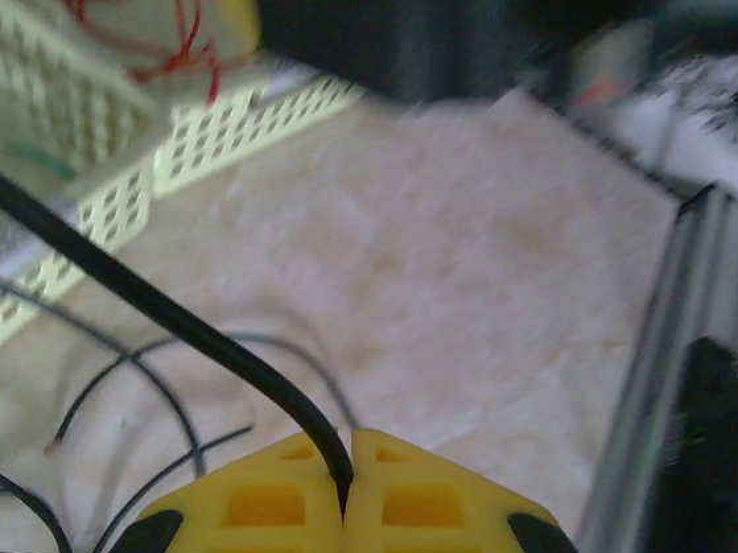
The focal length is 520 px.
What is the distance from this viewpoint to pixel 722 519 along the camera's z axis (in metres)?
0.315

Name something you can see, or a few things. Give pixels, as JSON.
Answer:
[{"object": "black cable", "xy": [126, 284]}]

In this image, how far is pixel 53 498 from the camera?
0.689 feet

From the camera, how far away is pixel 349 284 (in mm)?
318

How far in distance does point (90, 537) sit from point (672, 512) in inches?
12.19

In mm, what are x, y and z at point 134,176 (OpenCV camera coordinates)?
(-110, -47, 236)

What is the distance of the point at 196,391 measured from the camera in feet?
0.831

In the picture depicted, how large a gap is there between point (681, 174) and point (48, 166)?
56.5cm

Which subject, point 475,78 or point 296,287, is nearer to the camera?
point 475,78

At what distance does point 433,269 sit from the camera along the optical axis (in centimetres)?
34.7

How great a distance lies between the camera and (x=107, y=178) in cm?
20.1

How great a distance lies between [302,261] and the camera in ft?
1.033

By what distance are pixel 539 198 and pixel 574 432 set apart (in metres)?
0.189

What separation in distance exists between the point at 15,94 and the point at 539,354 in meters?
0.347

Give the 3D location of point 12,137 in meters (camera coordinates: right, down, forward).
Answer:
(-0.205, -0.080, 0.283)

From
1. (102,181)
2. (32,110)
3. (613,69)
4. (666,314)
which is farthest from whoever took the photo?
(666,314)

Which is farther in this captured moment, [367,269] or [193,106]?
[367,269]

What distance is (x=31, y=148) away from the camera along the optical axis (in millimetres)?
283
